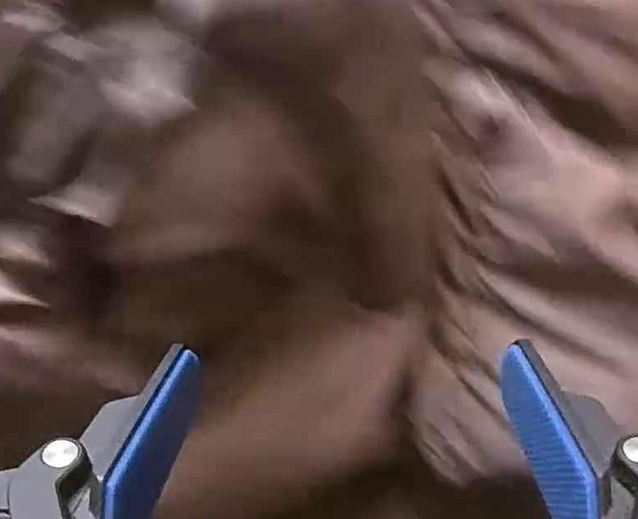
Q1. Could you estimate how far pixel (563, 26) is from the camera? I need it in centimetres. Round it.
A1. 16cm

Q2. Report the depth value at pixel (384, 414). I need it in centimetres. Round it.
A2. 17cm

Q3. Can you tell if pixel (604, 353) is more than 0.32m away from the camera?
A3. no

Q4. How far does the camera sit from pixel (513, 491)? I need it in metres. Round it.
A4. 0.14m

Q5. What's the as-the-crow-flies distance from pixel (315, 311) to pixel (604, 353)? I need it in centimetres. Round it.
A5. 10cm

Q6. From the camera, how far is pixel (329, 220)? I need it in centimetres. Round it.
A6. 18cm

